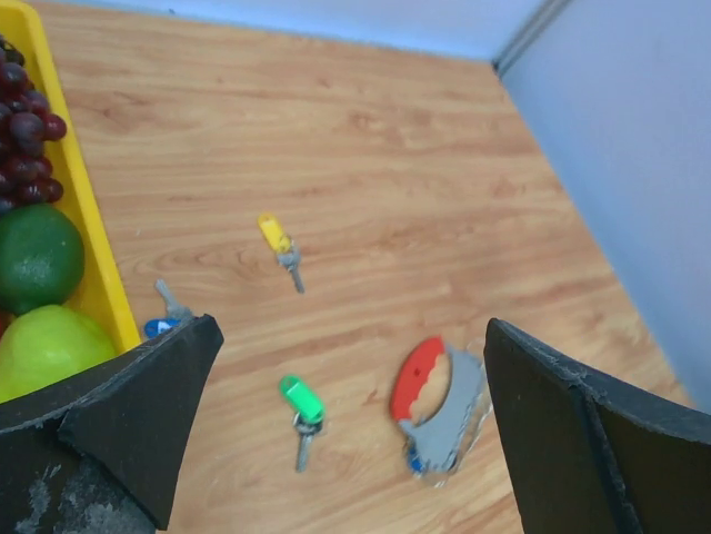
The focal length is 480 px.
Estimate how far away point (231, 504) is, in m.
0.368
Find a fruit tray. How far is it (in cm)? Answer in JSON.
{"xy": [100, 299], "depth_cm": 35.1}
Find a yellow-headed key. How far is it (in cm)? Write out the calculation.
Location: (277, 238)
Endpoints: (260, 215), (287, 253)
Span in pixels = sqrt((287 - 260)^2 + (253 - 215)^2) = 47 px
Actual span: about 5.0 cm
Distance from the camera = focal length * actual span / span in pixels = 480 * 5.0 / 47 = 51.1 cm
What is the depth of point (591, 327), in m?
0.671
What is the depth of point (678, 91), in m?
0.711
